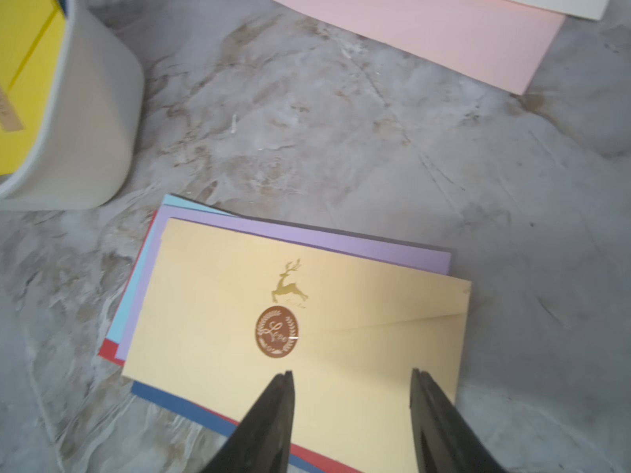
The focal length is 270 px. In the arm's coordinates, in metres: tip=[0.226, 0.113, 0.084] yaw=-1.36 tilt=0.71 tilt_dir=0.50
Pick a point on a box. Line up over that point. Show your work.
Box: pixel (90, 123)
Going straight down, the gripper lands at: (379, 349)
Offset right in the image ≈ -0.198 m
Offset up in the image ≈ 0.140 m
Image right, in the arm's axes = (cos(yaw), sin(yaw)) = (cos(-1.36), sin(-1.36)) = (0.209, -0.978)
Image up, in the arm's axes = (-sin(yaw), cos(yaw)) = (0.978, 0.209)
Move = offset right · image right + offset up · image up = -0.198 · (0.209, -0.978) + 0.140 · (0.978, 0.209) = (0.096, 0.223) m
New position = tip + move = (0.226, 0.113) + (0.096, 0.223) = (0.322, 0.336) m
Distance to move = √(0.096² + 0.223²) = 0.243 m
Lined up before moving (within 0.02 m)? 0.243 ≥ 0.02, so no
